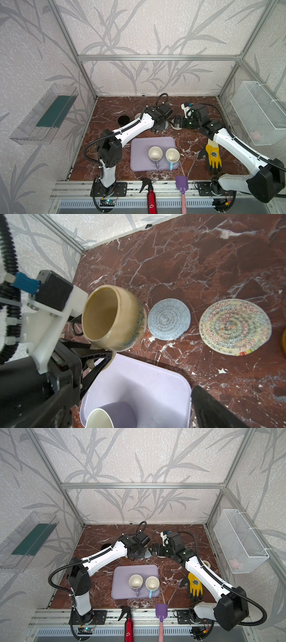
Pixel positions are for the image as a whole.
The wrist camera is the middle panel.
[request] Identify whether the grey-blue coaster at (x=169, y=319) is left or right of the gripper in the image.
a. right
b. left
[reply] a.
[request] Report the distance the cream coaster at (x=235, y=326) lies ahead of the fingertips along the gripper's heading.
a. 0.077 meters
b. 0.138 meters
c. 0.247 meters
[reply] b.
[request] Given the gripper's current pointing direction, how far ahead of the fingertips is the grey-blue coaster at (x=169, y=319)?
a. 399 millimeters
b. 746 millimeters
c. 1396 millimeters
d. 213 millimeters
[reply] d.
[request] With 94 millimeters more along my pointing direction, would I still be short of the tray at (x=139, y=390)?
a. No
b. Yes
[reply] b.
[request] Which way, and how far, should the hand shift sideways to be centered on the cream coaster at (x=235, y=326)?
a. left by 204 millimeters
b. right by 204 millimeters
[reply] b.
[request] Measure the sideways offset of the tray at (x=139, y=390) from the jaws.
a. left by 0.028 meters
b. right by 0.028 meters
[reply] b.
